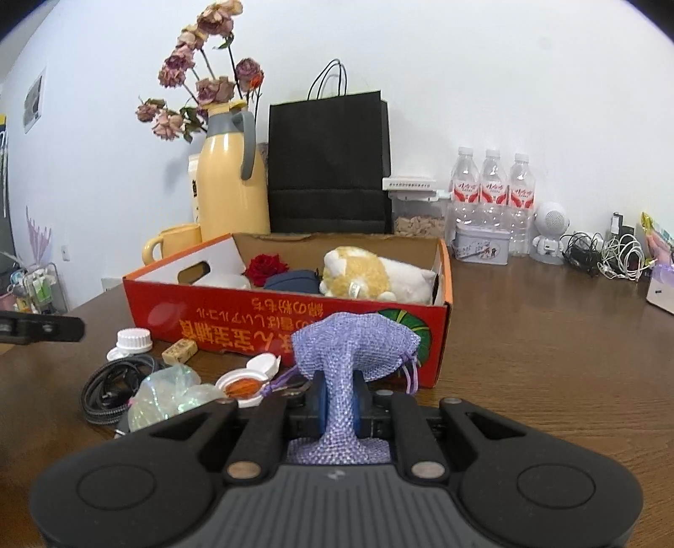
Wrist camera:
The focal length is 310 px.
Input: Please tell me the depth of pixel <289, 171> as seen from the camera.
Output: 61.9 cm.
Input: I'd like the distance from the camera to pixel <522, 303>.
Output: 37.3 cm.
Input: Out of pixel <239, 70> and pixel <199, 444>, which one is the farther away?
Output: Pixel <239, 70>.
Input: Along the viewing direction, how far away is pixel <503, 300>?
Output: 38.3 cm.
Input: Is pixel <415, 436> set back farther from the camera than pixel <231, 304>? Answer yes or no.
Output: No.
